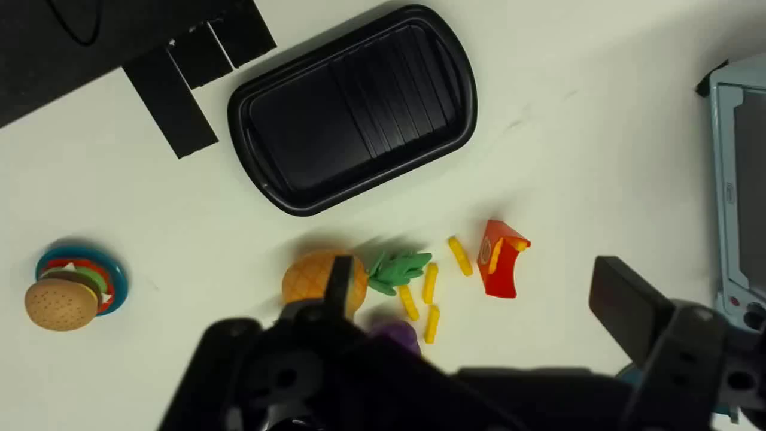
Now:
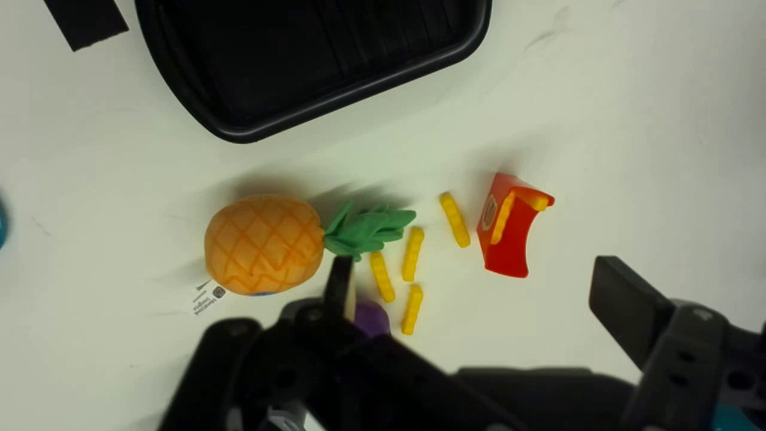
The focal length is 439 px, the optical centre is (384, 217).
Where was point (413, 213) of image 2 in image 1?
[429, 255]
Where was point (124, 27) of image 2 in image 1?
[215, 140]
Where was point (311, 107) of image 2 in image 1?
[353, 187]
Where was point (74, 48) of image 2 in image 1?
[179, 156]
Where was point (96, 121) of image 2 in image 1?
[195, 205]
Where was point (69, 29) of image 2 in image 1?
[175, 144]
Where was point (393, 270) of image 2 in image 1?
[416, 296]
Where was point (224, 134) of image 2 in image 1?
[291, 210]
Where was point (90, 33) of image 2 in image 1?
[191, 146]
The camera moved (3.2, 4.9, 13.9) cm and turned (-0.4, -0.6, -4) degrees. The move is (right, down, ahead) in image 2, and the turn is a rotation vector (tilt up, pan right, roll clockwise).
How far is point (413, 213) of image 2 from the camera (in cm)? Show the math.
In image 1: (429, 255)
Lens distortion: small
Without the rotation = (429, 255) rotated by (0.4, 0.6, 4) degrees = (431, 255)
Disparity in y = 255 - 213 = 42 px
Pixels from centre = 255 - 217 = 38 px
Depth = (focal length · move down - pixels from centre · move ahead) / disparity = (439 · 4.9 - 38 · 13.9) / 42 = (2151.1 - 528.2) / 42 = 1622.9 / 42 = 38.6 cm
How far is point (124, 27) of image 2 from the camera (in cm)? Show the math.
In image 1: (215, 140)
Lens distortion: small
Without the rotation = (215, 140) rotated by (0.4, 0.6, 4) degrees = (226, 126)
Disparity in x = 226 - 124 = 102 px
Pixels from centre = 226 - 384 = -158 px
Depth = (focal length · move right - pixels from centre · move ahead) / disparity = (439 · 3.2 - (-158) · 13.9) / 102 = (1404.8 - (-2196.2)) / 102 = 3601 / 102 = 35.3 cm
